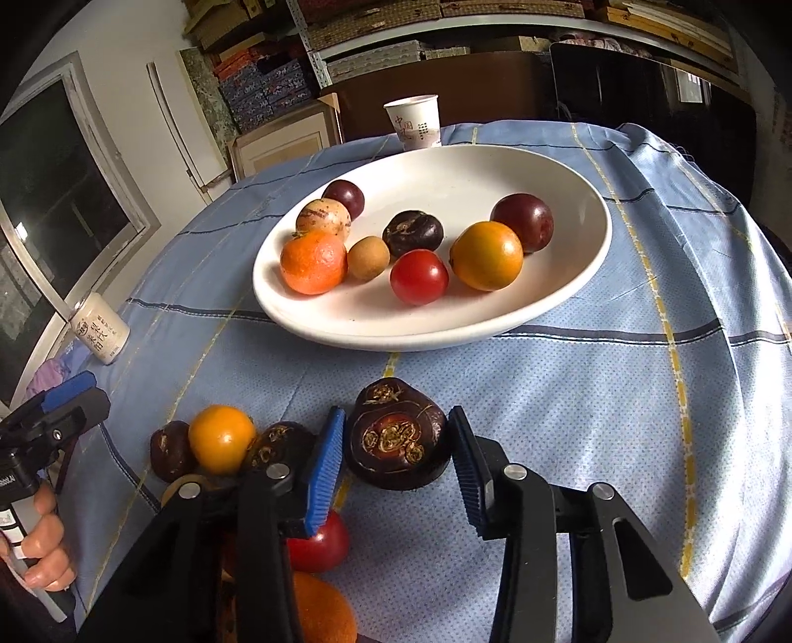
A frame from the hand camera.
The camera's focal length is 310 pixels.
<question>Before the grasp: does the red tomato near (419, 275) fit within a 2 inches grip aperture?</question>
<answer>Yes</answer>
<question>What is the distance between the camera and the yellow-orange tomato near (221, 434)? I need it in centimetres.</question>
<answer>12 centimetres</answer>
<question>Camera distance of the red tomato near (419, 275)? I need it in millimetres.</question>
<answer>153 millimetres</answer>
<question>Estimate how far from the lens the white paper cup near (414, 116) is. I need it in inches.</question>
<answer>12 inches</answer>
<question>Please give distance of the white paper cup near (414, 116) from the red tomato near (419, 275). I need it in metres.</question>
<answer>0.29 metres</answer>
